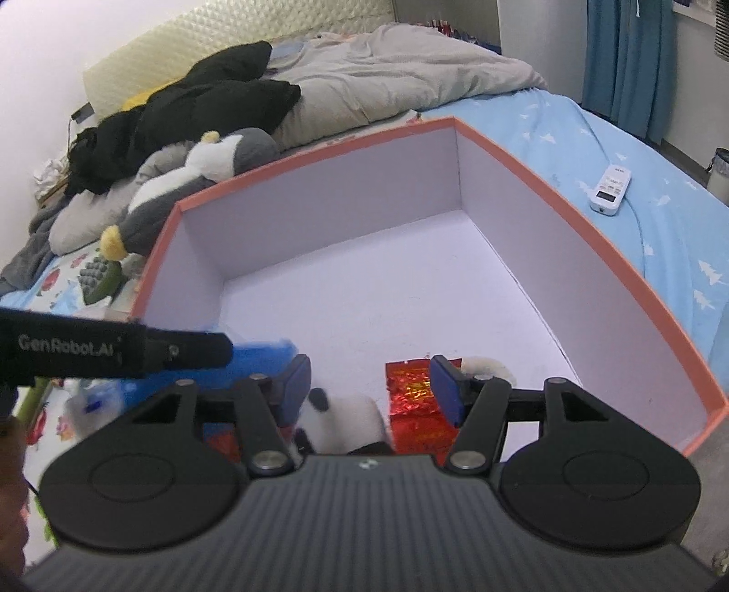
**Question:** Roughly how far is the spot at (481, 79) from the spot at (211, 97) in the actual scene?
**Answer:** Approx. 57 centimetres

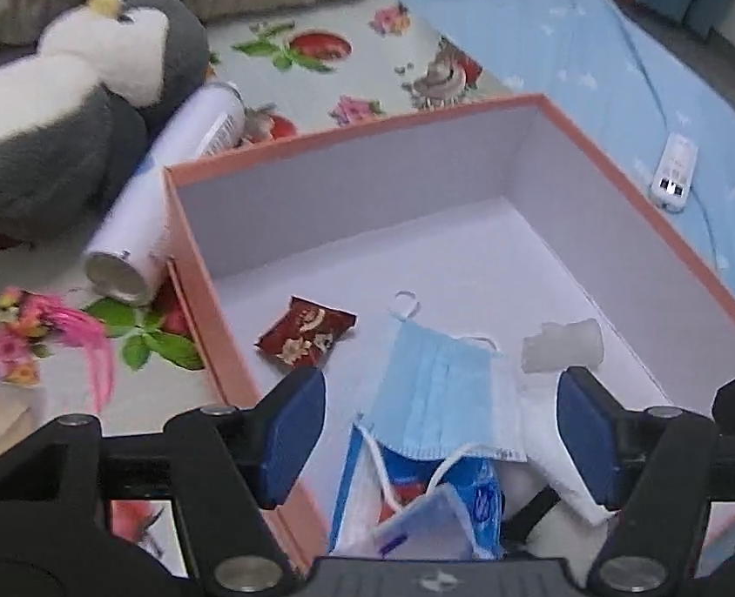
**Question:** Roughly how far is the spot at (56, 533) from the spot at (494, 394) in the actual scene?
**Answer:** Approx. 33 centimetres

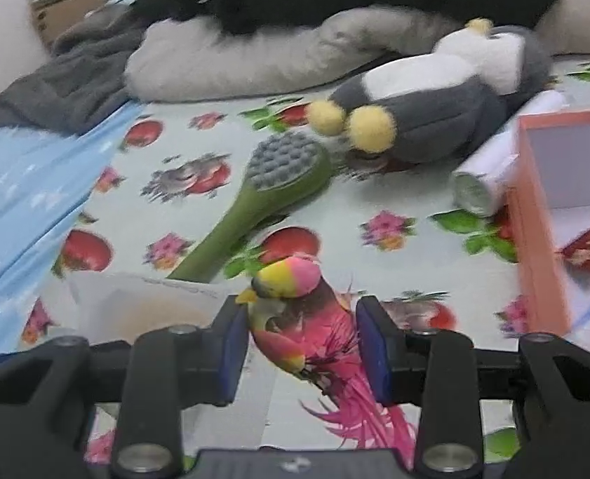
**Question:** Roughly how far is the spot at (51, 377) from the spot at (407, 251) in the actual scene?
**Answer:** Approx. 46 centimetres

